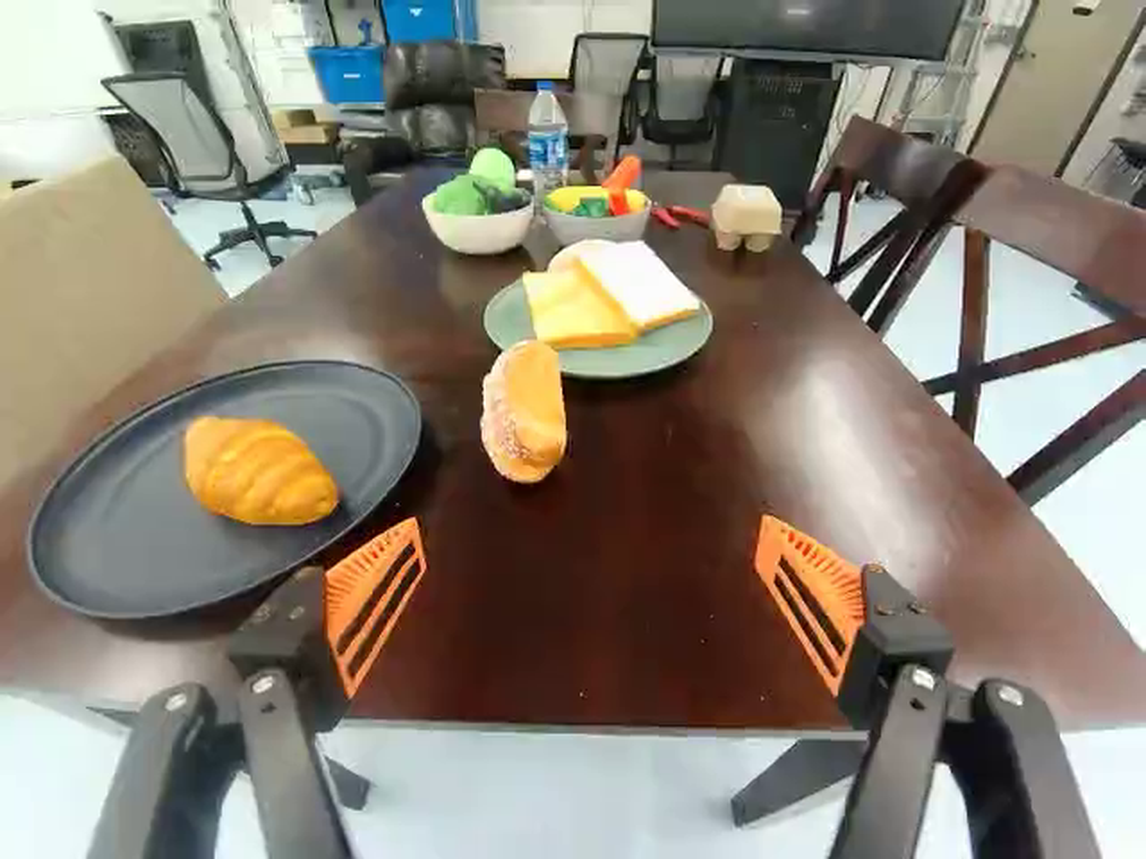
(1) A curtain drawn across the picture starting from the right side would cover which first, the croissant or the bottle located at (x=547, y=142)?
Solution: the bottle
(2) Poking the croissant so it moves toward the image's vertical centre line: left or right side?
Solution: left
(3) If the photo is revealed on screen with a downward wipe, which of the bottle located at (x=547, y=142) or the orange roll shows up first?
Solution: the bottle
